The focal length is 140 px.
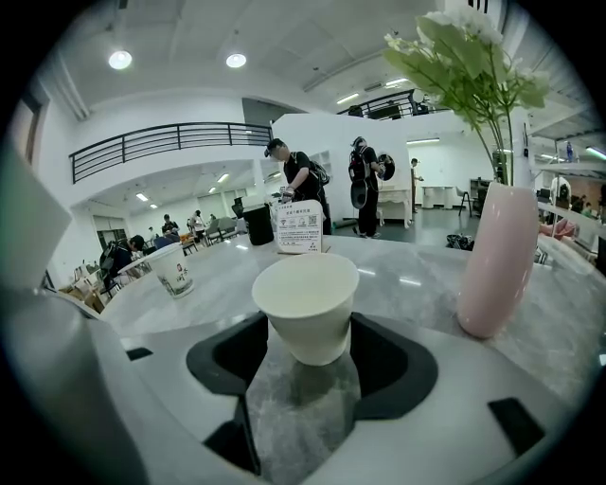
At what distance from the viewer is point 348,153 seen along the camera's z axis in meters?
2.923

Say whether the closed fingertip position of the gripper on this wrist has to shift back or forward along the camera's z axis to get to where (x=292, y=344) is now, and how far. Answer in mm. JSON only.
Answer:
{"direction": "back", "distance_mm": 22}

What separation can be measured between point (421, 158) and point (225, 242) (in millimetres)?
5283

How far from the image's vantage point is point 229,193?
486.4 cm

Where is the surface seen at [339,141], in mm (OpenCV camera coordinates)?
(810, -2469, 2948)

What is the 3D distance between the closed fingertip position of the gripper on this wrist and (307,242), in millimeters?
203

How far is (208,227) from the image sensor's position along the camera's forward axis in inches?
107.35

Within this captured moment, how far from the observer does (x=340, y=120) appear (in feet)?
9.088

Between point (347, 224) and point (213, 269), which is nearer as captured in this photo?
point (213, 269)

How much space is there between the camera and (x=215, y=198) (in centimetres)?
468.4

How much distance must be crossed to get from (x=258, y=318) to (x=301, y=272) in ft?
0.134

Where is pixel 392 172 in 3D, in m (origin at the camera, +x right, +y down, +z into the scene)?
(1.787, -1.477, 2.500)

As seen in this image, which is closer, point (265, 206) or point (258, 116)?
point (265, 206)

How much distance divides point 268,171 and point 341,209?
3234 millimetres

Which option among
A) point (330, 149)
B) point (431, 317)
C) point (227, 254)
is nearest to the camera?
point (431, 317)

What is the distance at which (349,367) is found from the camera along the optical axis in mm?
89

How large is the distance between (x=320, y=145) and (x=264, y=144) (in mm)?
2145

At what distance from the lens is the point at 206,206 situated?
450.3 centimetres

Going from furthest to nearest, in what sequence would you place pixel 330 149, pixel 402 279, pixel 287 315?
pixel 330 149
pixel 402 279
pixel 287 315

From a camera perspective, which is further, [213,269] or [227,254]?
[227,254]

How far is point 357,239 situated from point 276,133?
525.1cm

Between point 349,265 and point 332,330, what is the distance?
0.136 feet

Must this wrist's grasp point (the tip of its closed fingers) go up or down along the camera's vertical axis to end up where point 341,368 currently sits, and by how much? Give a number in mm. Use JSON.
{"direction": "down", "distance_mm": 44}

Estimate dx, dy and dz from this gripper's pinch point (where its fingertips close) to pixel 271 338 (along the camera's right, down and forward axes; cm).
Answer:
(-2.8, 4.2, 2.1)

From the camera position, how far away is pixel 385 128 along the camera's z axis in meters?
2.362

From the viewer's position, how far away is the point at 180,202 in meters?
3.873

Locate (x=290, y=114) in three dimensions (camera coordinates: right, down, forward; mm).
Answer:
(-468, -3960, 3438)
